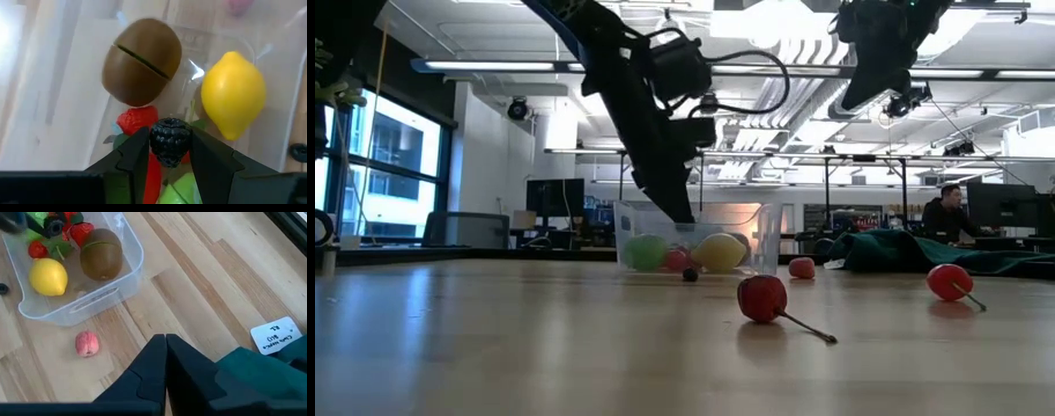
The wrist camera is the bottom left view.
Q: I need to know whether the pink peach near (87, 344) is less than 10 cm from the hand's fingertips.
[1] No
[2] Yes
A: 1
